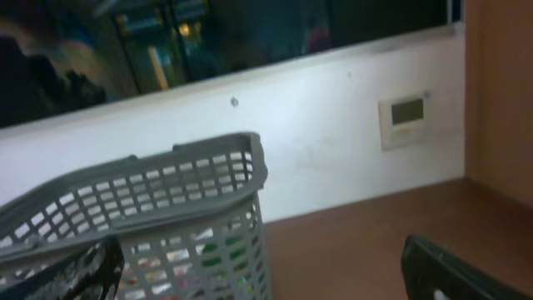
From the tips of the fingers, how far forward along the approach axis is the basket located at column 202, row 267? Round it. Counting only the direction the gripper points, the basket located at column 202, row 267 is ahead of the jaw tips by 18 centimeters.
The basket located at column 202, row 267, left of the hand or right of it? Relative to the end effector, the basket located at column 202, row 267 falls on the left.
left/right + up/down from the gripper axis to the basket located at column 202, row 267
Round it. The sideways and vertical offset from the gripper's axis to the basket located at column 202, row 267 is 8 centimeters left and 21 centimeters down.
